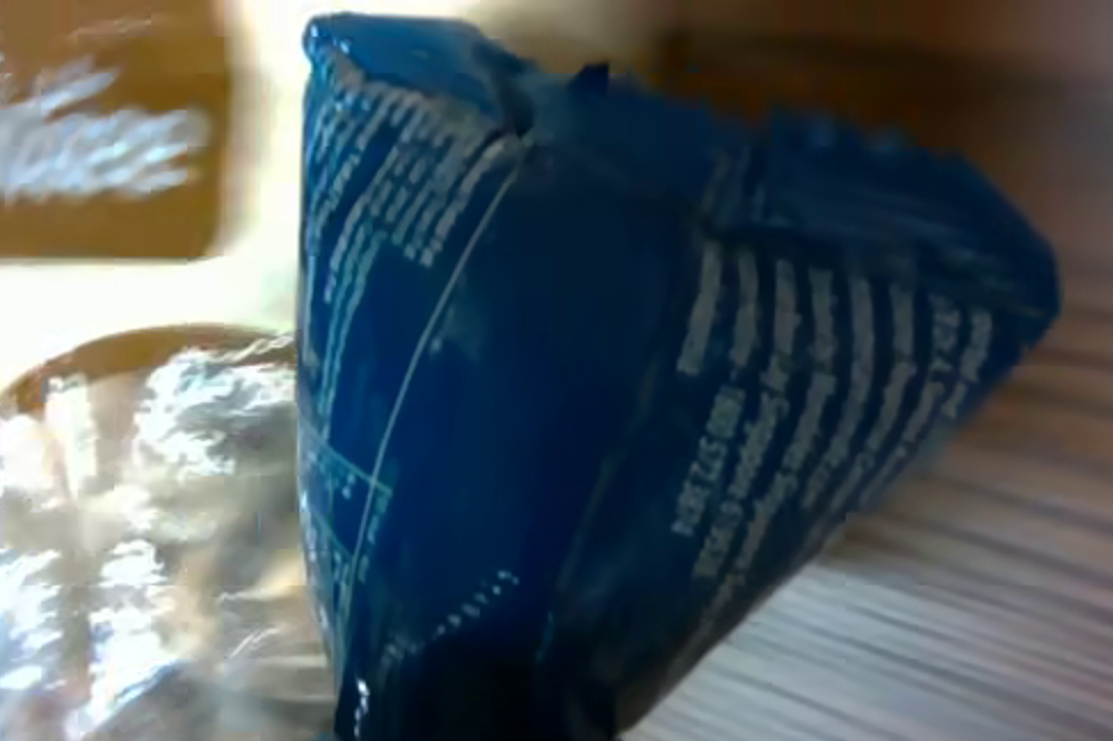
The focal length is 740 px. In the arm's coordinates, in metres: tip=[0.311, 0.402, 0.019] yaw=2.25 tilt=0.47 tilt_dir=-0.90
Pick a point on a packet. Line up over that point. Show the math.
Packet: at (666, 312)
Spot straight below the gripper: (542, 577)
Error right in the image: about 0.020 m
Error up in the image: about 0.052 m
Image right, in the arm's axes = (cos(yaw), sin(yaw)) = (cos(2.25), sin(2.25)) = (-0.628, 0.778)
Image up, in the arm's axes = (-sin(yaw), cos(yaw)) = (-0.778, -0.628)
Move = error right * image right + error up * image up = 0.020 * (-0.628, 0.778) + 0.052 * (-0.778, -0.628) = (-0.053, -0.017) m
New position = tip + move = (0.311, 0.402) + (-0.053, -0.017) = (0.258, 0.385) m
Distance to move = sqrt((-0.053)^2 + (-0.017)^2) = 0.056 m
Lined up to begin with (within 0.02 m)? 0.056 >= 0.02, so no
